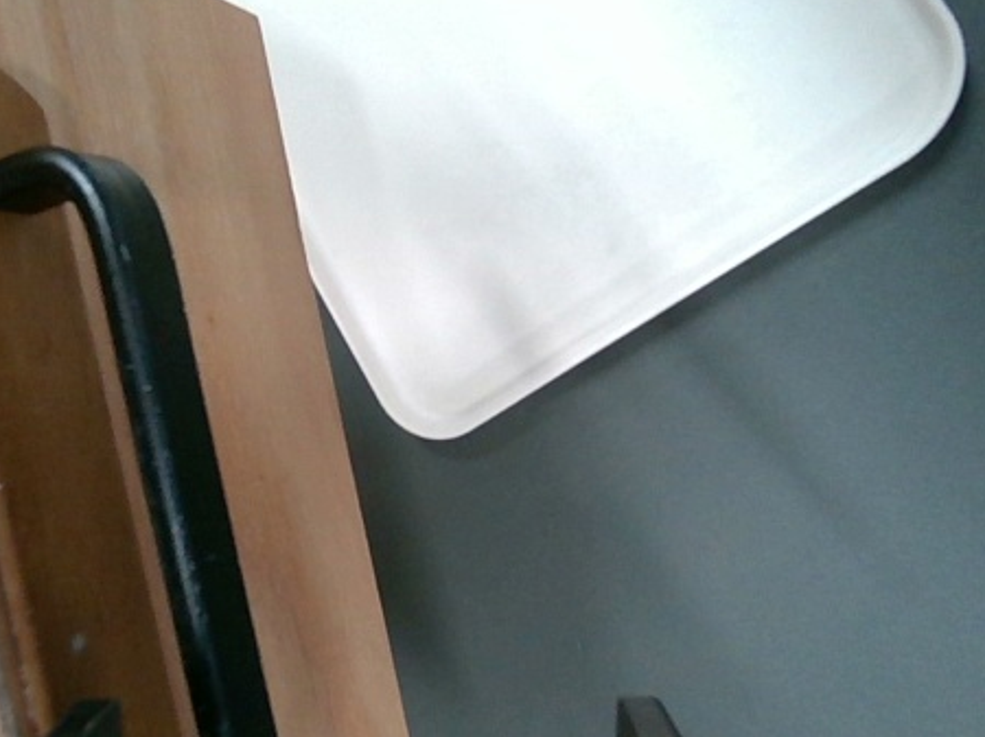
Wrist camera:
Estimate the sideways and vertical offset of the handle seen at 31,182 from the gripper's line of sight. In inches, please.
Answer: left: 2.1, then up: 3.7
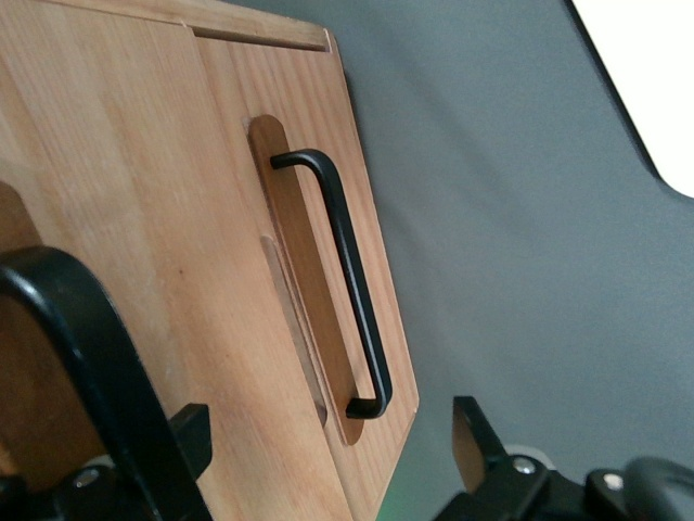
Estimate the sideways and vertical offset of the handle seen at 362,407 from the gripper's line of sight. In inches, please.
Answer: right: 0.6, then down: 2.1
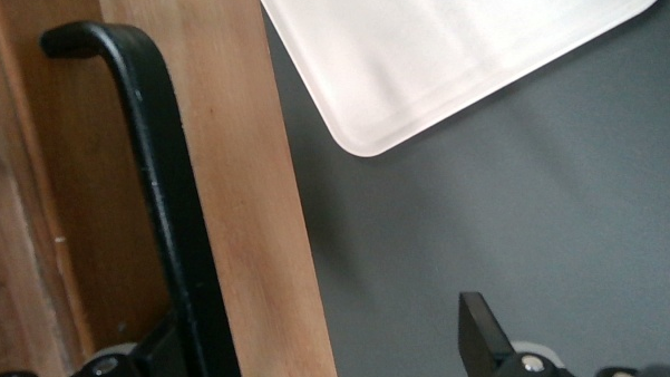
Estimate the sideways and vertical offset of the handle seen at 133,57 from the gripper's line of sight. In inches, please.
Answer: left: 1.8, then up: 3.3
